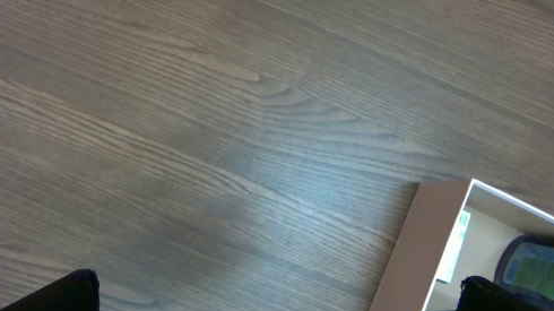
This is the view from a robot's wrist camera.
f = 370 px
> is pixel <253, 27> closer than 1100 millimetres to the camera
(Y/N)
Y
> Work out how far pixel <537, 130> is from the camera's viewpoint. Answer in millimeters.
approximately 482 millimetres
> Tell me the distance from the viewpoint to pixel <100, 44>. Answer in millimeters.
approximately 428 millimetres
